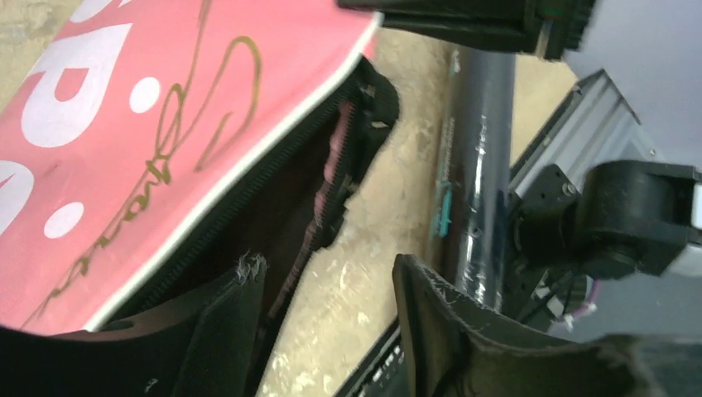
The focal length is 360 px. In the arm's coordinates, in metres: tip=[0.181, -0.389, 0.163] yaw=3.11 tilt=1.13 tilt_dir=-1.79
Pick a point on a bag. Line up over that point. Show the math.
Bag: pixel (279, 105)
Going straight down, the gripper lands at: (277, 279)
Offset right in the picture ≈ -0.031 m
Offset up in the picture ≈ 0.054 m
Picture right, in the arm's axes = (cos(yaw), sin(yaw)) = (cos(3.11), sin(3.11)) = (-1.000, 0.032)
Picture up, in the arm's axes = (-sin(yaw), cos(yaw)) = (-0.032, -1.000)
Move = offset right × picture right + offset up × picture up = -0.031 × (-1.000, 0.032) + 0.054 × (-0.032, -1.000) = (0.029, -0.055) m
Goal = tip + move = (0.181, -0.389) + (0.029, -0.055) = (0.210, -0.444) m
Distance to move = √(0.029² + (-0.055)²) = 0.062 m
Lined up before the move (within 0.02 m)? 0.062 ≥ 0.02, so no
